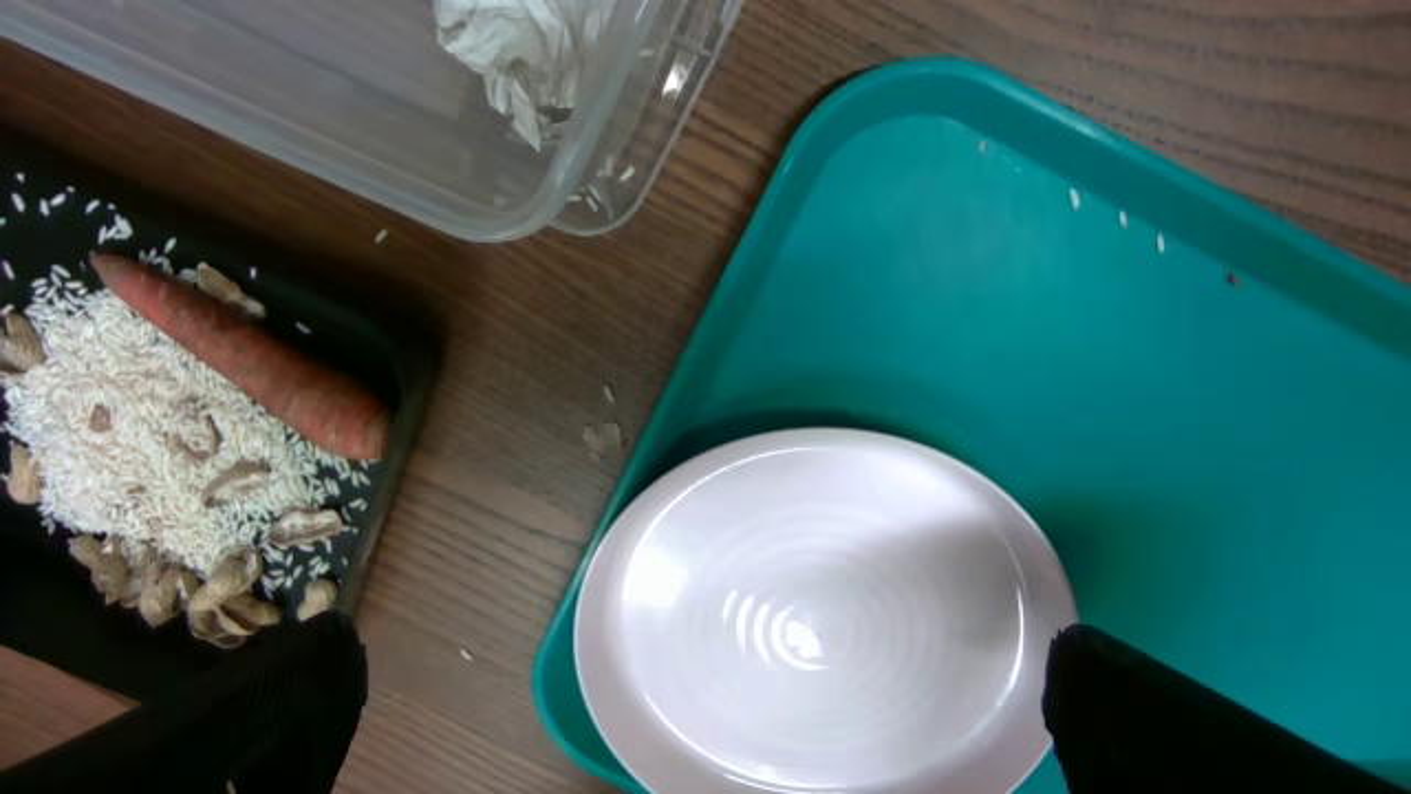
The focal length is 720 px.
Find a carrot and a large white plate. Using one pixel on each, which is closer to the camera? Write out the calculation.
Carrot: pixel (305, 393), depth ~ 25.1 cm
Large white plate: pixel (825, 603), depth ~ 28.5 cm
Compare the depths: 25.1 < 28.5
Closer: carrot
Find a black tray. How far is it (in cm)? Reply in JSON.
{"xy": [91, 638], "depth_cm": 30.6}
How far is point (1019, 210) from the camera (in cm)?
24.0
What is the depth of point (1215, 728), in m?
0.066
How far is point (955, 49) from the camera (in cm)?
22.9
